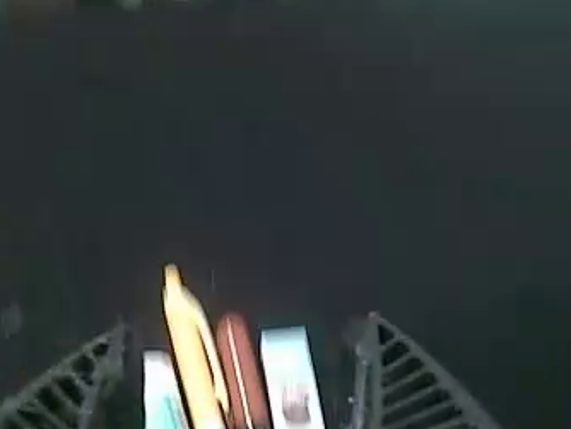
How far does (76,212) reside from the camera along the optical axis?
0.32 m

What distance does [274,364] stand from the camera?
0.28m

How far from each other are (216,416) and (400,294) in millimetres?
89

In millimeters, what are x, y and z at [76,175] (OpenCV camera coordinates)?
(-90, -17, 327)

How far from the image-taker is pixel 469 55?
1.271 ft

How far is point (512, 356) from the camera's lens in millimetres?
294

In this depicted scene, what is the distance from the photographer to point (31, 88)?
354 millimetres

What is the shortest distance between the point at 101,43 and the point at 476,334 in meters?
0.22

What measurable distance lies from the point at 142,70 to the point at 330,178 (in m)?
0.11

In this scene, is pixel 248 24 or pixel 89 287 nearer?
pixel 89 287

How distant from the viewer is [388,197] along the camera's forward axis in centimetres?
33.4

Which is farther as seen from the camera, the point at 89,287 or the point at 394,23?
the point at 394,23

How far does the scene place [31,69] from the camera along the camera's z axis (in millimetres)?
361

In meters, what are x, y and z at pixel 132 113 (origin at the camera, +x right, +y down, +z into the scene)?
(-0.069, -0.046, 0.350)

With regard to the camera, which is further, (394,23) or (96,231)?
(394,23)

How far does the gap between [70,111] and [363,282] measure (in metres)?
0.15

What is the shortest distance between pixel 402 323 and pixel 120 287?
0.357 feet

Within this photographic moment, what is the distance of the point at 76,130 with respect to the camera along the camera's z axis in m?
0.34

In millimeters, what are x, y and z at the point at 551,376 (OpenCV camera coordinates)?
(95, 59, 291)

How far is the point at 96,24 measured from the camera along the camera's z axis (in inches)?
15.06

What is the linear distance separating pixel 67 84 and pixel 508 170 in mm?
201
